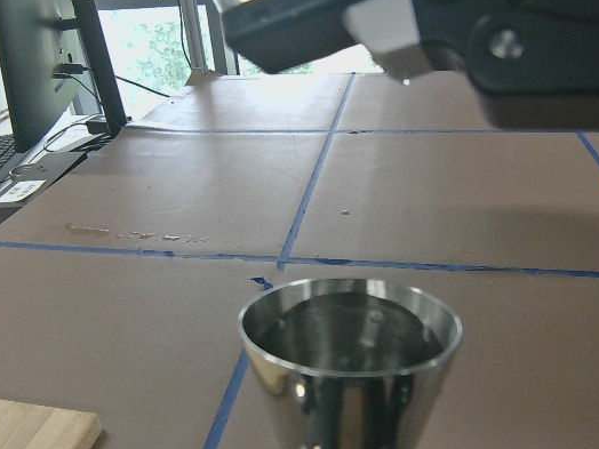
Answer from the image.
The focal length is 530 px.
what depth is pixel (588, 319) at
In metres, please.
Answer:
0.470 m
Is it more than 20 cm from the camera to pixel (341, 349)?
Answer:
No
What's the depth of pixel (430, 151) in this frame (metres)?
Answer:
0.820 m
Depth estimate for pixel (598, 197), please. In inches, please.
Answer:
25.8 in
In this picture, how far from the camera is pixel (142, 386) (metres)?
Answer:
0.441 m
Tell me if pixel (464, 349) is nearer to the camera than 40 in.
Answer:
Yes
